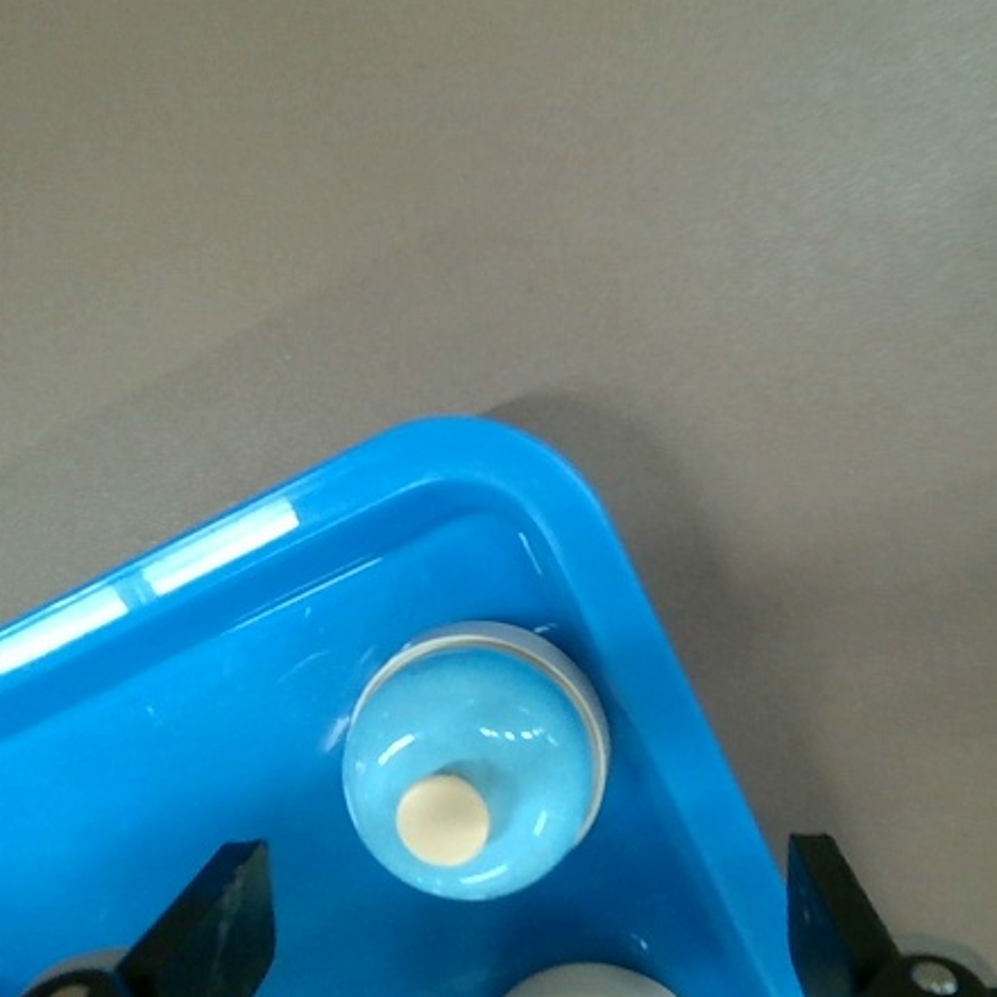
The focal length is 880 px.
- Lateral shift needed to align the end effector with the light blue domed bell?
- 1.3 cm to the left to line up with the light blue domed bell.
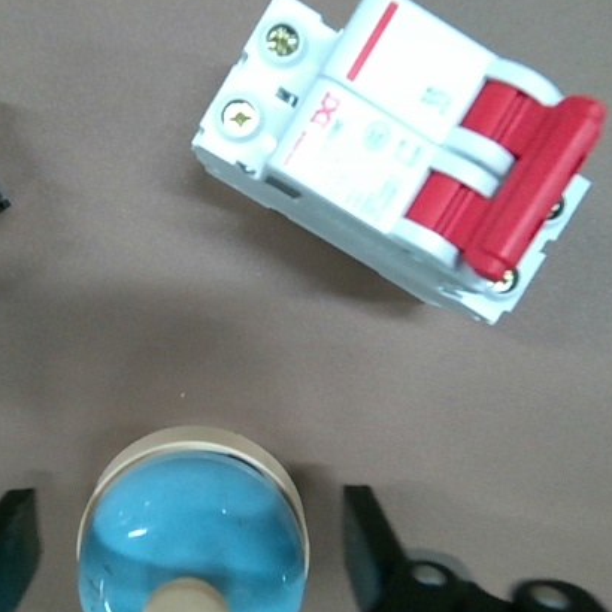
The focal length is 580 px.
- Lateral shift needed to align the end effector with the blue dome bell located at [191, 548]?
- 0.2 cm to the right to line up with the blue dome bell located at [191, 548].
